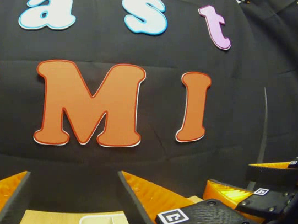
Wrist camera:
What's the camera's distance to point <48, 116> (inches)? 19.3 in
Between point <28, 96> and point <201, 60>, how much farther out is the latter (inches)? 10.6 in
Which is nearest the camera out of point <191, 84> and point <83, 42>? point <83, 42>
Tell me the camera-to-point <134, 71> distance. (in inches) 23.5 in
